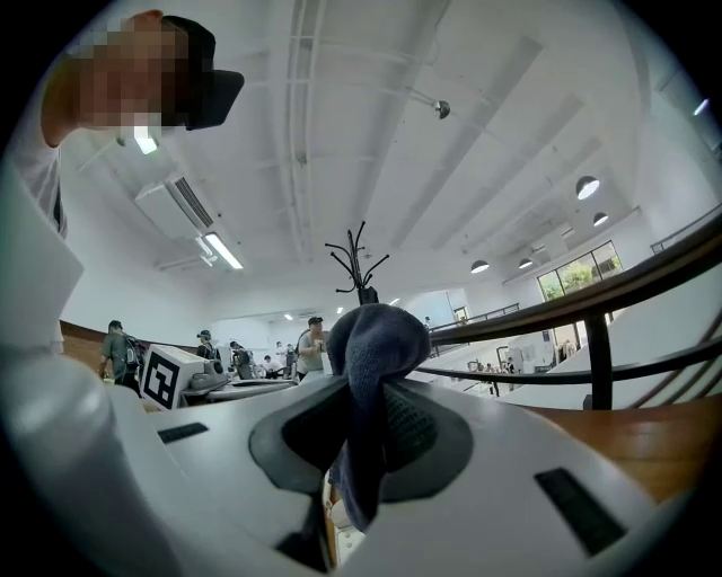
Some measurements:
Between the dark blue cloth at (372,334) and the spot at pixel (329,177), which is nearer the lens? The dark blue cloth at (372,334)
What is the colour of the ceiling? White
What's the spatial distance between the dark blue cloth at (372,334) and the spot at pixel (501,318), in meters? Roughly 0.62 m
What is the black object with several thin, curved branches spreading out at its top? A coat rack
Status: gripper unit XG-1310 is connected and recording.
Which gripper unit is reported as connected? XG-1310
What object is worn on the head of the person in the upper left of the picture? A dark cap
